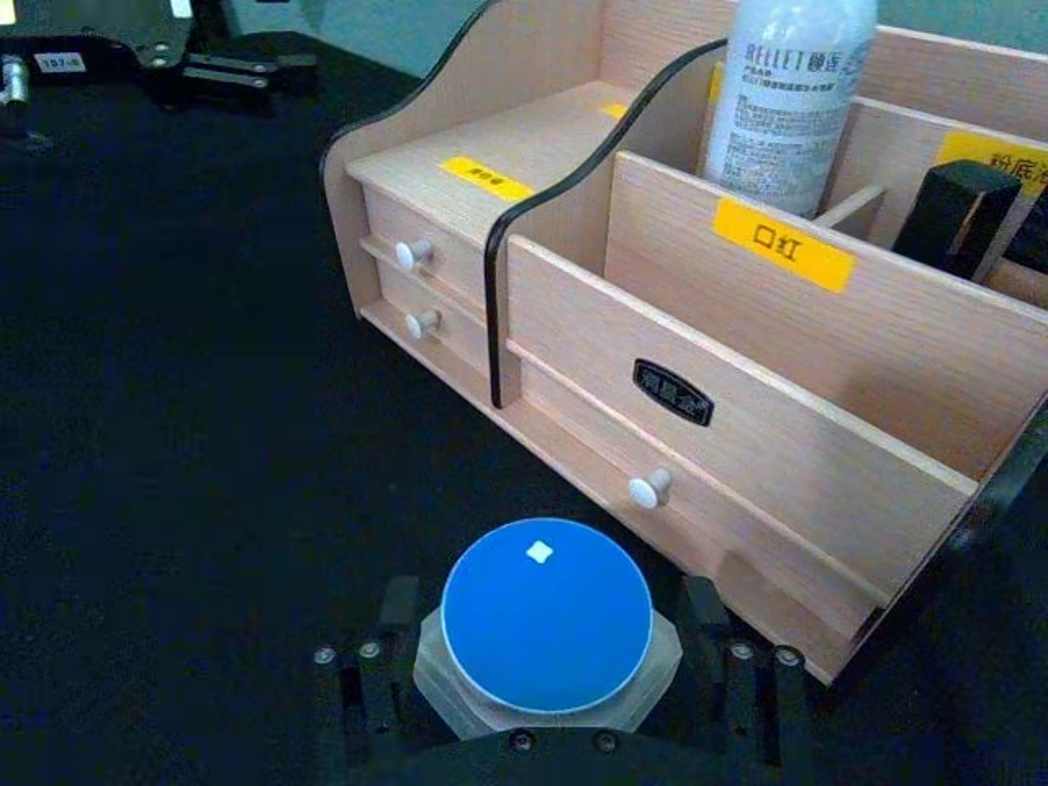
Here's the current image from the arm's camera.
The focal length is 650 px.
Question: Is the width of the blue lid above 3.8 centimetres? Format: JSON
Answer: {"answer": true}

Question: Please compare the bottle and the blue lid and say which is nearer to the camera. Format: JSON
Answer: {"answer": "blue lid"}

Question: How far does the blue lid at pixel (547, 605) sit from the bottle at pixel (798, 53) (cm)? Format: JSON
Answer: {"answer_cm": 18.0}

